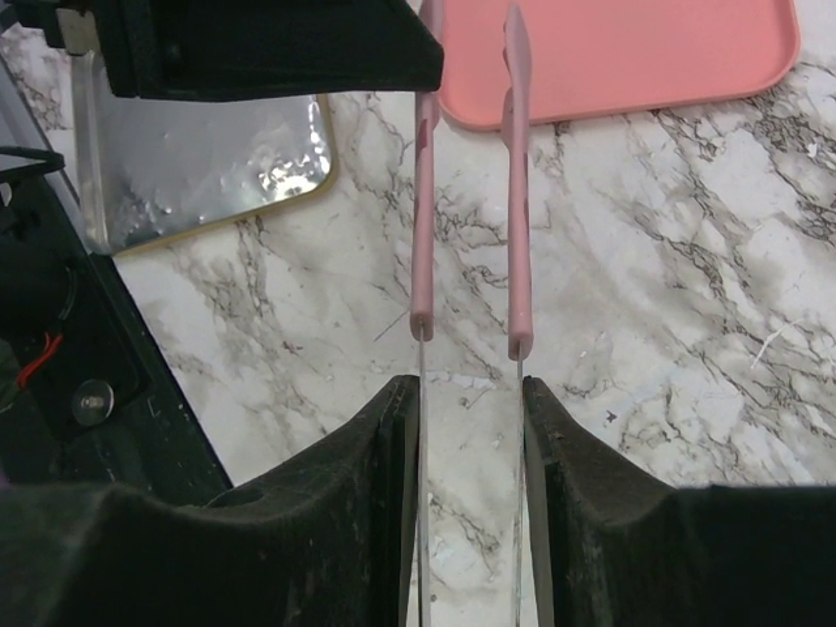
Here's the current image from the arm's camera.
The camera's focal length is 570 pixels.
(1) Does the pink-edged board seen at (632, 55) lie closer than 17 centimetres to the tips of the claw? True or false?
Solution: False
